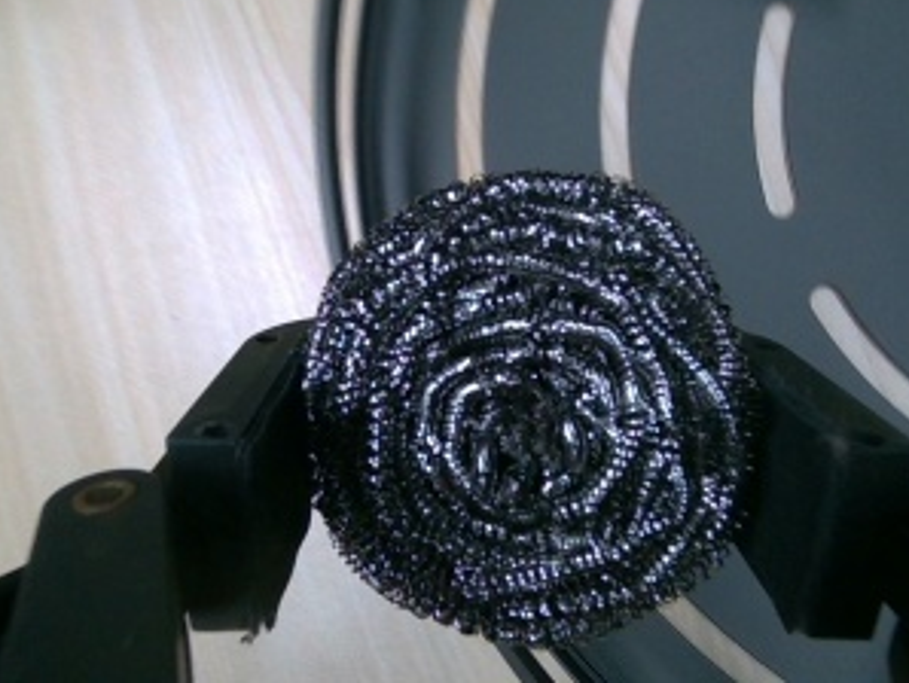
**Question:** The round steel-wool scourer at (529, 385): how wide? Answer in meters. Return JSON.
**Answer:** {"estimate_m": 0.049}

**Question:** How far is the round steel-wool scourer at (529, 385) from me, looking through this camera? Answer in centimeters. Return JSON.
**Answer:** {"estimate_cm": 6.7}

